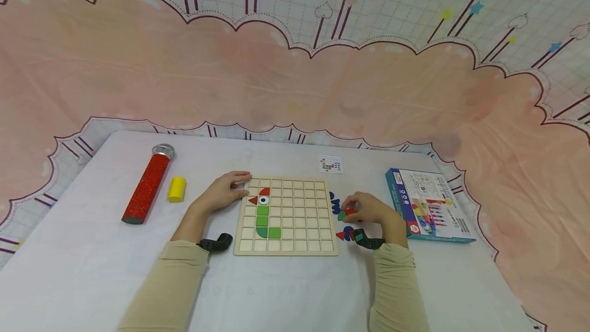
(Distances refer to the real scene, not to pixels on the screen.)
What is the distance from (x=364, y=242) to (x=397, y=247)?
60mm

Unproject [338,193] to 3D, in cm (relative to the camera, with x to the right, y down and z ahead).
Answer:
(10.1, 8.2, 59.9)

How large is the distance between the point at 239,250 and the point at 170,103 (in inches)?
17.07

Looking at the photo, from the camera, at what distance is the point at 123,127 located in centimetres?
61.1

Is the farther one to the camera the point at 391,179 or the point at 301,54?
the point at 391,179

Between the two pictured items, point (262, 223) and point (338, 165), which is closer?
point (262, 223)

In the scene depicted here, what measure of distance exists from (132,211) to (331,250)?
1.407 ft

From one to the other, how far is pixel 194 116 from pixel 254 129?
0.534 ft

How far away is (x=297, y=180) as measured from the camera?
1.981ft

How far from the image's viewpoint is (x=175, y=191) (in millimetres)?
506

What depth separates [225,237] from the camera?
0.453 meters

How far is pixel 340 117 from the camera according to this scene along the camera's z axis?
2.040ft

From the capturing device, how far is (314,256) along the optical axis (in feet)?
1.571

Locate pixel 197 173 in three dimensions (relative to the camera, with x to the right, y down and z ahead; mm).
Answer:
(-270, 22, 576)

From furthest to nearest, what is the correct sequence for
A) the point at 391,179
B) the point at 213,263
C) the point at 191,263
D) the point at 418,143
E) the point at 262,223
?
the point at 418,143
the point at 391,179
the point at 262,223
the point at 213,263
the point at 191,263

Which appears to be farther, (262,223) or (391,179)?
(391,179)

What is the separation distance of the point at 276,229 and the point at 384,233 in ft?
0.762

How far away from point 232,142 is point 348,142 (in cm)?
36.6

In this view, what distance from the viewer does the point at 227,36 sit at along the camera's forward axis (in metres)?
0.421

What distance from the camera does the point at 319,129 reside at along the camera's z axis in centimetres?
66.1

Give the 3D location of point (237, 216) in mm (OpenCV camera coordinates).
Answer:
(-145, 128, 506)

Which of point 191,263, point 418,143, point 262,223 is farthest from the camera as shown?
point 418,143

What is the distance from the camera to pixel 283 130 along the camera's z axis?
0.657 meters
